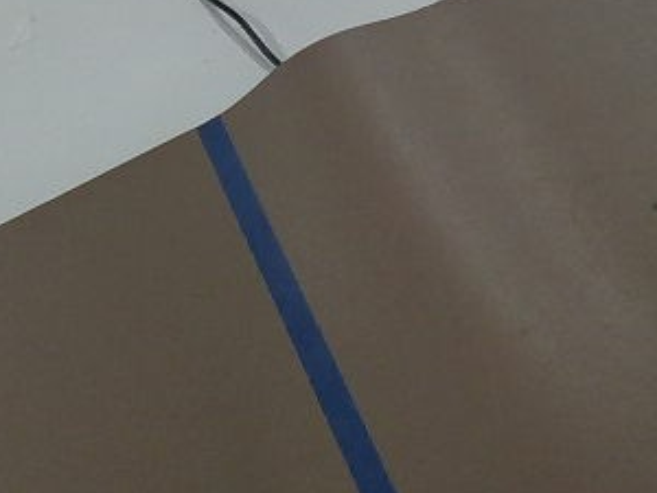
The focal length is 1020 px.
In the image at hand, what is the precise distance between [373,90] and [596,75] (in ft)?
0.264

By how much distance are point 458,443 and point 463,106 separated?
0.122 meters

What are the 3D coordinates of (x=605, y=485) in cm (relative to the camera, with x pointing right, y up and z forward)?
(7.9, -6.8, 28.8)

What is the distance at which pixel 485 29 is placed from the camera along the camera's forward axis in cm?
37.1

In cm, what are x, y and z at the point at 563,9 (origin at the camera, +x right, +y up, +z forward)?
(8.6, 8.7, 36.6)

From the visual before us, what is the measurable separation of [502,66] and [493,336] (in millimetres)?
104

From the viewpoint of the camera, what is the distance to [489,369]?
31.3cm

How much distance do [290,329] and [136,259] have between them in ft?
0.218

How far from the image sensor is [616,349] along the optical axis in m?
0.305

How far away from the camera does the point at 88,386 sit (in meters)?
0.349

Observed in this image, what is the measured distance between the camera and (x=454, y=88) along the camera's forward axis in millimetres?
363

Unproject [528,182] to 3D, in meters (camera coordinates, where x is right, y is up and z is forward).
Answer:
(0.067, 0.021, 0.338)

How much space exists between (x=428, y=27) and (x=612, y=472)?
17.7 cm

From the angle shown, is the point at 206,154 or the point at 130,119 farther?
the point at 130,119

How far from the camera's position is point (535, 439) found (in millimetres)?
300

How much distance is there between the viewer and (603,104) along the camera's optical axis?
34.4 centimetres

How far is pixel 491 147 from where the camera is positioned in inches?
13.71

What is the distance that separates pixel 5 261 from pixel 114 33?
8.55 inches

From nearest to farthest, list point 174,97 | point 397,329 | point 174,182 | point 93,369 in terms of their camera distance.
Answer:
1. point 397,329
2. point 93,369
3. point 174,182
4. point 174,97

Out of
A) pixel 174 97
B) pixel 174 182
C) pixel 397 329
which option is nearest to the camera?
pixel 397 329

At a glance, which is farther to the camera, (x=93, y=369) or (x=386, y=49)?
(x=386, y=49)

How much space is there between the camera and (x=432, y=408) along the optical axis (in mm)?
313

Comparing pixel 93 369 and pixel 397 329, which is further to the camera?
pixel 93 369
